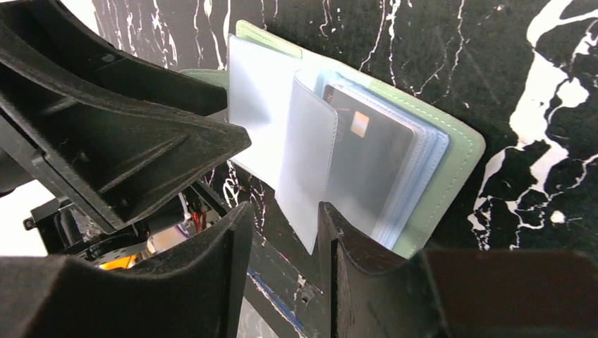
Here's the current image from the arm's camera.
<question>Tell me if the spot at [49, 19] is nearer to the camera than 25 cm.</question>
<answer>Yep.</answer>
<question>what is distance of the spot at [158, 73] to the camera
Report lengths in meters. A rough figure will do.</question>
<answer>Roughly 0.20 m.</answer>
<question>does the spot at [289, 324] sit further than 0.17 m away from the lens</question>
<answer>Yep.</answer>
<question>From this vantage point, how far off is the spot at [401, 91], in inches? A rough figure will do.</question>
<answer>Roughly 5 in.</answer>
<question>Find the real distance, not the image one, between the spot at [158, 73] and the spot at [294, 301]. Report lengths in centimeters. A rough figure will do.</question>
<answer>Roughly 22 cm.</answer>
